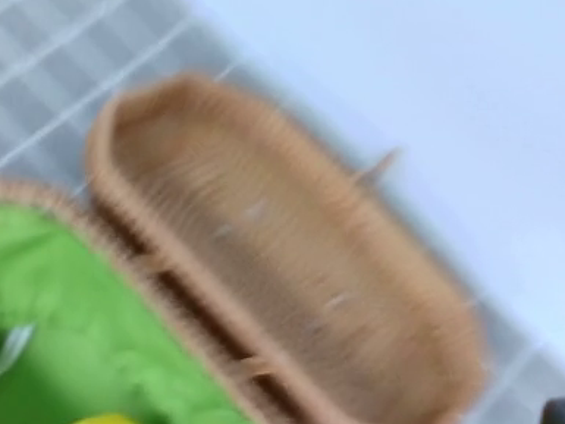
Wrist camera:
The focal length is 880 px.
Q1. Say the depth of the spot at (106,352).
A1. Roughly 0.476 metres.

Q2. Check whether the spot at (50,388) lies at a greater depth than the spot at (118,19).
A2. no

Q3. Please compute the straight-line distance between the spot at (210,181) and the spot at (22,295).
A3. Close to 0.152 metres.

Q4. How far is the spot at (106,352) from the spot at (132,5)?
A4. Roughly 0.265 metres.

Q5. Between the spot at (22,295) and the spot at (8,65), which is at greater depth?
A5. The spot at (8,65) sits farther back.

